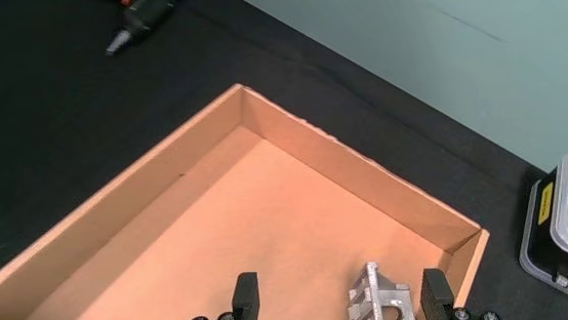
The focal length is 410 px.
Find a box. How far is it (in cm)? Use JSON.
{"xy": [247, 189], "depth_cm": 28.7}
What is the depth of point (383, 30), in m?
0.674
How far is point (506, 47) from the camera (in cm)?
57.5
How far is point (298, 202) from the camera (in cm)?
28.8
